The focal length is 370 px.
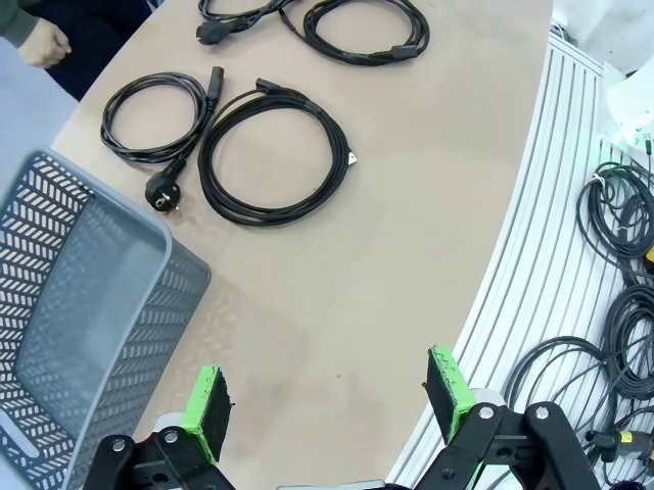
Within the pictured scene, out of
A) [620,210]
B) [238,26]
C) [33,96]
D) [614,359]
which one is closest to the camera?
[238,26]

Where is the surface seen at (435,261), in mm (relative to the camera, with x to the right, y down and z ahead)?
(110, -1, 383)

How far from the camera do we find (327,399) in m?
0.358

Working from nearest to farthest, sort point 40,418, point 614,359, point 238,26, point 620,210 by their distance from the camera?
point 40,418, point 238,26, point 614,359, point 620,210

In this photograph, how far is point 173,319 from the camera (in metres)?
0.323

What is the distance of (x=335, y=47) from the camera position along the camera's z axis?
0.415m

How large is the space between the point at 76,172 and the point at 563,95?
2.707ft

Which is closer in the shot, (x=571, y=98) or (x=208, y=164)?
(x=208, y=164)

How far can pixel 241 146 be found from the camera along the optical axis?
40.4 cm

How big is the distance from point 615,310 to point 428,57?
20.53 inches

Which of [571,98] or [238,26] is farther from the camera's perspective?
[571,98]

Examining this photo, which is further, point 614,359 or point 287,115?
point 614,359

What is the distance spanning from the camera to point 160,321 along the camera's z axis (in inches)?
11.68

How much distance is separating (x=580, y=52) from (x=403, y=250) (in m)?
0.755

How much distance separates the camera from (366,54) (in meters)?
0.412

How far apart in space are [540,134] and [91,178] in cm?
69.3

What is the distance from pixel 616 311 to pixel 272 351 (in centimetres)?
57.9

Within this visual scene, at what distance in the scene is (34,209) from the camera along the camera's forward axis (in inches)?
12.13

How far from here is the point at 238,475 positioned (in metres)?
0.342

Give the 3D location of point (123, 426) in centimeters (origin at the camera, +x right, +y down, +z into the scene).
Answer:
(-21.4, 16.7, 30.8)

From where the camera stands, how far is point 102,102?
419mm

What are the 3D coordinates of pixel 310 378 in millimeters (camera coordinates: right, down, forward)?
(-23, 117, 361)

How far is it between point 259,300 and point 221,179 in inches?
5.70
